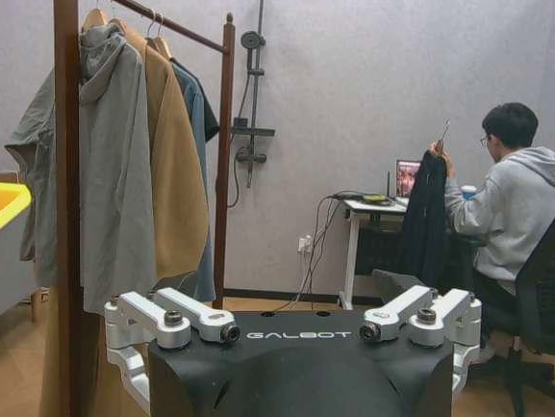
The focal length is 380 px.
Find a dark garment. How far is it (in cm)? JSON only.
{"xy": [426, 216], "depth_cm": 160.4}
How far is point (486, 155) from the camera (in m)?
2.417
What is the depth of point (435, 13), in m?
2.326
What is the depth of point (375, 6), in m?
2.324
